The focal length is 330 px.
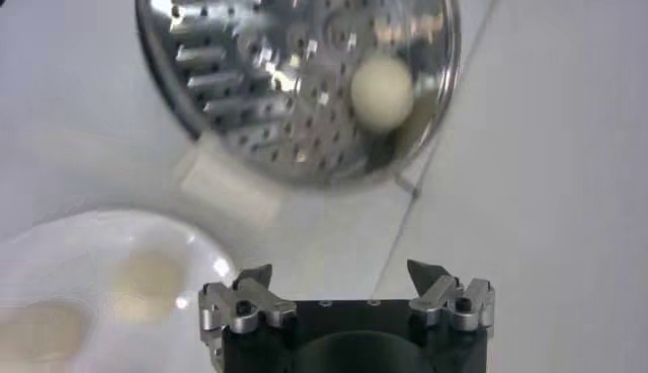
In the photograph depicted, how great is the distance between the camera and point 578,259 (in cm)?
37.9

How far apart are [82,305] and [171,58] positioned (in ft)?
1.01

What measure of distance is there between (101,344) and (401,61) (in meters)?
0.48

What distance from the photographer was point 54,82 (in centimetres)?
36.4

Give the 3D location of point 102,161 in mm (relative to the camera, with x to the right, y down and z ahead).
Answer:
(-263, -36, 389)

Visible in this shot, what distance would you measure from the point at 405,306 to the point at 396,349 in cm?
3.2

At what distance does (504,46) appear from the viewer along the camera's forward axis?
2.039 feet

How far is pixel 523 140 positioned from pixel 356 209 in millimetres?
277

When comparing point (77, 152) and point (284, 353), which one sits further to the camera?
point (77, 152)

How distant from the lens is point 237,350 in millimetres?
136

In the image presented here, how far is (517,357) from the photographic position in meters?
0.38

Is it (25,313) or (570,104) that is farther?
(570,104)

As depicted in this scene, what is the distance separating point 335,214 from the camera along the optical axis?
53.5 centimetres

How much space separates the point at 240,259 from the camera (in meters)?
0.47

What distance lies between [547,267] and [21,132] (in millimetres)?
617

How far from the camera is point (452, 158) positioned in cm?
60.7

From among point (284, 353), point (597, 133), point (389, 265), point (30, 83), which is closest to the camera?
point (284, 353)

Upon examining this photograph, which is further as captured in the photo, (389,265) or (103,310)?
(389,265)

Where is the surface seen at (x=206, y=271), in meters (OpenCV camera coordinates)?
(-0.157, 0.102, 0.433)

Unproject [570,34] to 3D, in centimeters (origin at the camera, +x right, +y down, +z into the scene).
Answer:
(38.7, -25.0, 52.3)

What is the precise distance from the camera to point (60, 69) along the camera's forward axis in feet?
1.20

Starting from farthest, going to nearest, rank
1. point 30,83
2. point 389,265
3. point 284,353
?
point 389,265
point 30,83
point 284,353

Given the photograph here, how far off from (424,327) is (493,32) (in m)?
0.70
